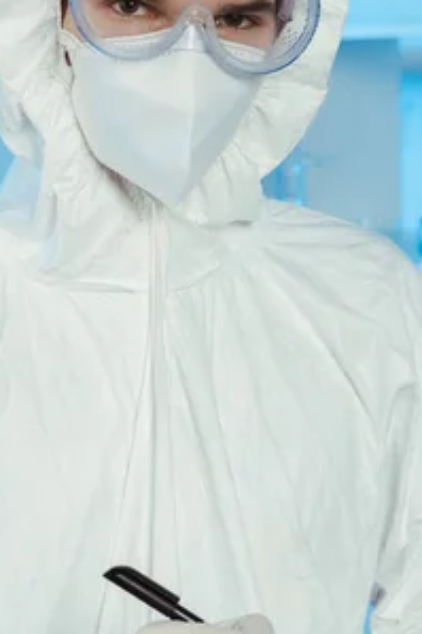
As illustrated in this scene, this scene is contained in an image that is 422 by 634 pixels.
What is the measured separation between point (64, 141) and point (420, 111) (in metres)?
1.52

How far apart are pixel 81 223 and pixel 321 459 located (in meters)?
0.27

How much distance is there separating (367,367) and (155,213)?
0.22 metres

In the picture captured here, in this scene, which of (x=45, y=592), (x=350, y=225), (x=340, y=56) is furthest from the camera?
(x=340, y=56)

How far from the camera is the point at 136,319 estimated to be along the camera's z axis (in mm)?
1161

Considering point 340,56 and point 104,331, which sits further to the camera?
point 340,56

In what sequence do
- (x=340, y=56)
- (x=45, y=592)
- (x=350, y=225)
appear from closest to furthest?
1. (x=45, y=592)
2. (x=350, y=225)
3. (x=340, y=56)

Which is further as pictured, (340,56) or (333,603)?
(340,56)

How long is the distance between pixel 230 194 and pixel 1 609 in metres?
0.40

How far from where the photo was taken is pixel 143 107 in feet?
3.68

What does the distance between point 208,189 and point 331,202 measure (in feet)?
3.95

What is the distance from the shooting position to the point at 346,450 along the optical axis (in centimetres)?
116

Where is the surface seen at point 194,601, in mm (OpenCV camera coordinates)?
(-13, 219, 1092)

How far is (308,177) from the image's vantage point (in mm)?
2397

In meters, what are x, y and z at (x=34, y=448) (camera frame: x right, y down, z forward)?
(-0.13, 0.10, 1.08)

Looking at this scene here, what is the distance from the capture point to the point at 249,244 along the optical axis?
1.24m

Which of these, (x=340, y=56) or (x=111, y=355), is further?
(x=340, y=56)

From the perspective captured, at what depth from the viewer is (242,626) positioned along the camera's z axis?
0.97m

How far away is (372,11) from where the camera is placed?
2662 millimetres

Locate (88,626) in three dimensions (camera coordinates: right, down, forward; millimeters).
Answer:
(-94, 236, 1080)

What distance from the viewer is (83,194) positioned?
1148 mm

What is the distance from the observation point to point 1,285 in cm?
114

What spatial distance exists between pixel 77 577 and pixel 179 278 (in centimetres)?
26
